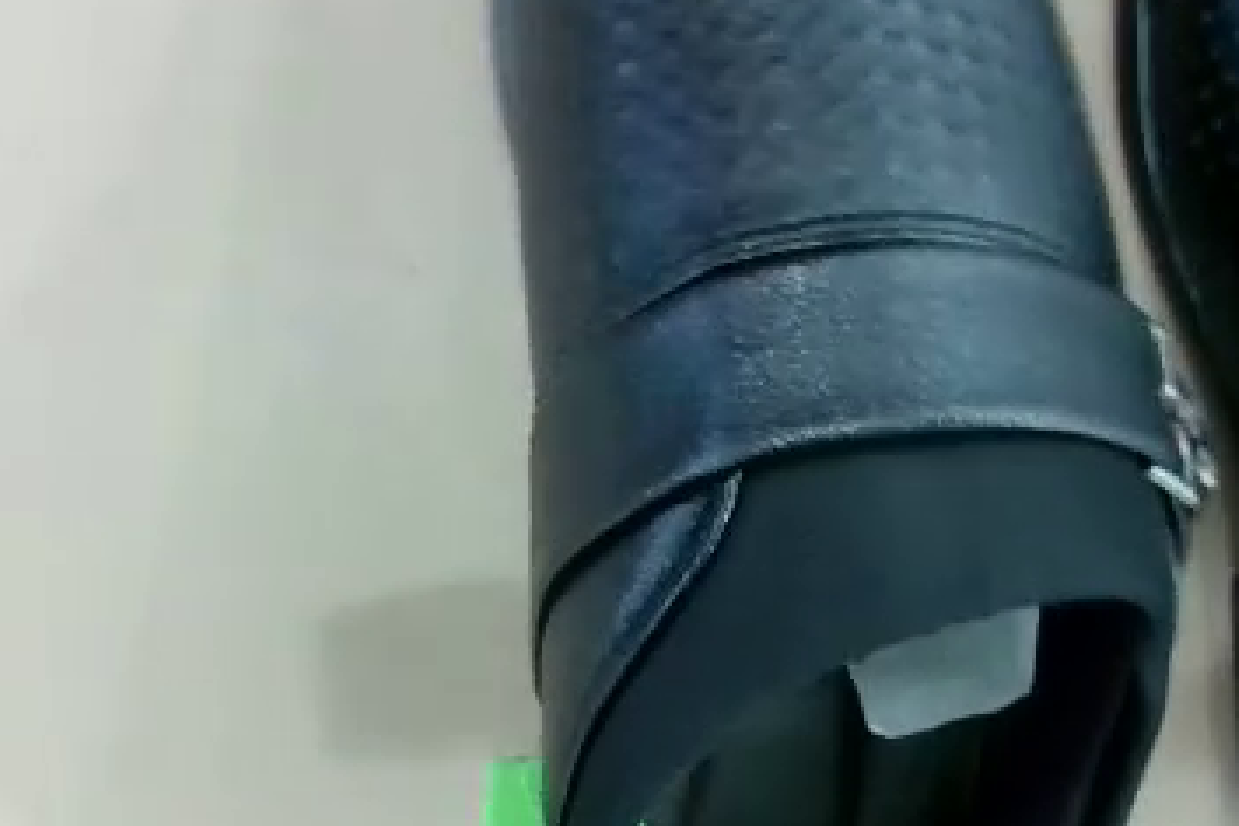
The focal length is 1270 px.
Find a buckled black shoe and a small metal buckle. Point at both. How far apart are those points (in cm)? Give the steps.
Buckled black shoe: pixel (866, 456), depth ≈ 10.8 cm
Small metal buckle: pixel (1191, 481), depth ≈ 12.0 cm
Gap in the image plane ≈ 3.9 cm
Depth gap = 12.0 - 10.8 = 1.2 cm
Distance = √(gap in the image plane² + depth gap²) = √(3.9² + 1.2²) = 4.1 cm
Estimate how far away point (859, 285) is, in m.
0.114
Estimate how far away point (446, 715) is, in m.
0.238
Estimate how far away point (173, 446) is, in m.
0.224
